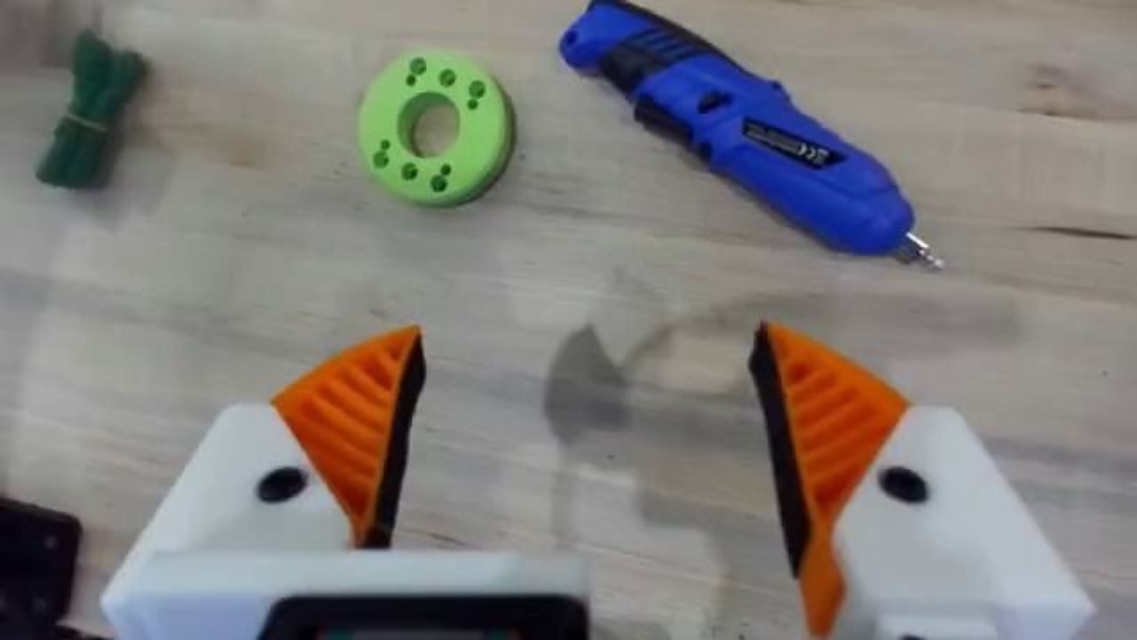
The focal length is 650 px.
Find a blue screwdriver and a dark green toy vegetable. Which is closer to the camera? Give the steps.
Blue screwdriver: at (716, 107), depth: about 32.7 cm
Dark green toy vegetable: at (109, 70), depth: about 40.9 cm
Depths: 32.7 < 40.9
Answer: blue screwdriver
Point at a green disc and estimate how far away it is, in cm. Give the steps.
Pixel: (429, 79)
Edges: (357, 128), (512, 128)
Span in the image = 512 - 357 = 155 px
Physical span: about 9.1 cm
Depth = focal length * physical span / span in the image = 650 * 9.1 / 155 = 38.2 cm
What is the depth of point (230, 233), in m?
0.412
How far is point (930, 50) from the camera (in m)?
0.349
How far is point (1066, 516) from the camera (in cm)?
33.3
